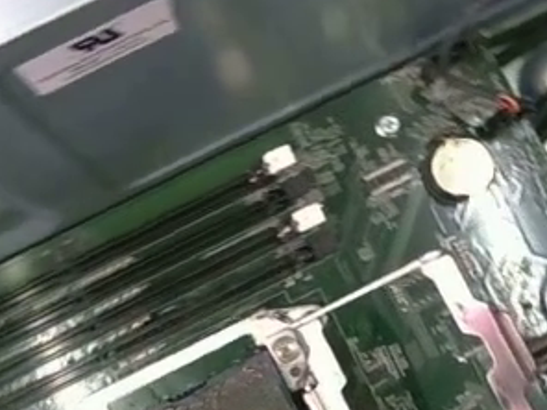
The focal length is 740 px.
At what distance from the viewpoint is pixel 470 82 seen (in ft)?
0.836

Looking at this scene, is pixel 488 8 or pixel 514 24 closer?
pixel 488 8

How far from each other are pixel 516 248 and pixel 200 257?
10.5 cm

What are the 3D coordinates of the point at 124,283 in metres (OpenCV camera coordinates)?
(-0.049, 0.026, 0.239)

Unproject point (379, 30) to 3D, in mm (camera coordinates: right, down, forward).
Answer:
(30, -49, 213)

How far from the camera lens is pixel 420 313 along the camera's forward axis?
0.242 m

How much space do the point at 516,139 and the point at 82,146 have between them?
5.75 inches

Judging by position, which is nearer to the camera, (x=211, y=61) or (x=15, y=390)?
(x=211, y=61)

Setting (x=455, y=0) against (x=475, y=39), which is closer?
(x=455, y=0)

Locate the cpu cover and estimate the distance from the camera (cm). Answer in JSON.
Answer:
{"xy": [501, 348], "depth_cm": 24.0}

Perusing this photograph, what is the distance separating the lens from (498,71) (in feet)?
0.841

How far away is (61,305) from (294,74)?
0.105 m

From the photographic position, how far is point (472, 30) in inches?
10.04

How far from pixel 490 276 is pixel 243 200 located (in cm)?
8.6

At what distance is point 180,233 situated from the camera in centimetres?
24.3

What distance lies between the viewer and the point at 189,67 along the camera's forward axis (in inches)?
6.77

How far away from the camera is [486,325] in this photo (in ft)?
0.791

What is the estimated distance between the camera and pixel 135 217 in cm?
24.5
